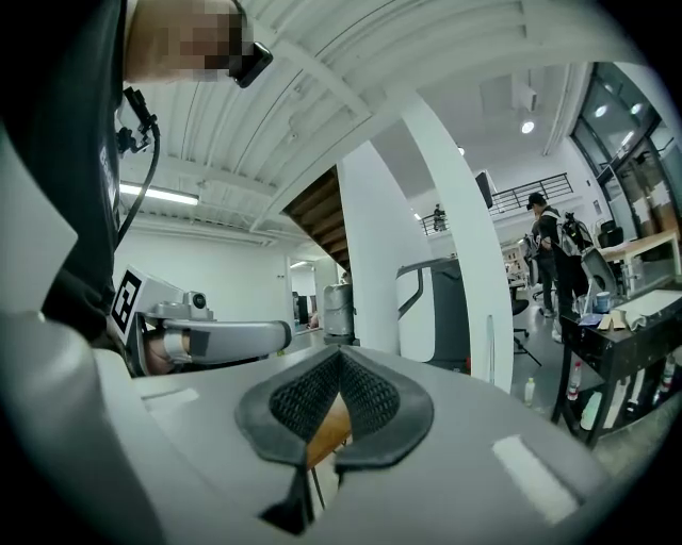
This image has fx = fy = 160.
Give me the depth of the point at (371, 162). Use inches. Around 90.5 in
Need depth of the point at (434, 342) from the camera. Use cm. Around 105.7 cm
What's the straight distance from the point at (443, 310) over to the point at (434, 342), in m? Around 0.260 m
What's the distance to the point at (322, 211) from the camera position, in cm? Around 254.9 cm
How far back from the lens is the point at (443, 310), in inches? Around 41.4 in
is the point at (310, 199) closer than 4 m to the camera Yes
